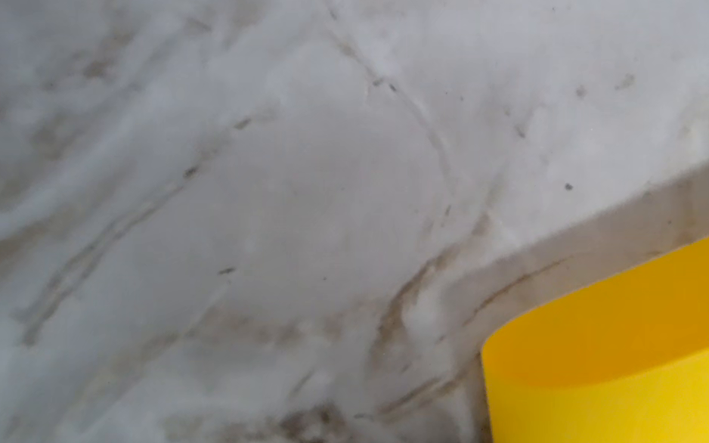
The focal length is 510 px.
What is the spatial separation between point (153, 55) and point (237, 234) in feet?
0.11

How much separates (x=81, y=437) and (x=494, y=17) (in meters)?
0.10

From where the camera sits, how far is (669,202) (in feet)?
0.29

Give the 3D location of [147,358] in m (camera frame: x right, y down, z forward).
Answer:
(-0.036, 0.023, 0.101)

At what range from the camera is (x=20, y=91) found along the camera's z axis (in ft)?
0.32

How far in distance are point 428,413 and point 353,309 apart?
2.4 cm

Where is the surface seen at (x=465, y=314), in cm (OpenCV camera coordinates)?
(2.2, 1.6, 9.5)

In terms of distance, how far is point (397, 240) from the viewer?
95 millimetres

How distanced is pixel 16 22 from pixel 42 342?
5.2 centimetres

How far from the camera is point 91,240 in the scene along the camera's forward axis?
0.10 m

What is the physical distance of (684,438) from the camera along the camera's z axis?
0.09m

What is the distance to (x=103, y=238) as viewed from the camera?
0.10 m

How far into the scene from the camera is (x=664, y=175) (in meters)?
0.09

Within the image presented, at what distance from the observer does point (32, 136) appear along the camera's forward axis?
0.10 meters

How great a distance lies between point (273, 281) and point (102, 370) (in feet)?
0.11

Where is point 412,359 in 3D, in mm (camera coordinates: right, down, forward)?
(12, 24, 97)

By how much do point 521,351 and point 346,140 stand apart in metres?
0.05

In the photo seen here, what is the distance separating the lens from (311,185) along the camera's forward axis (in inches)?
3.77
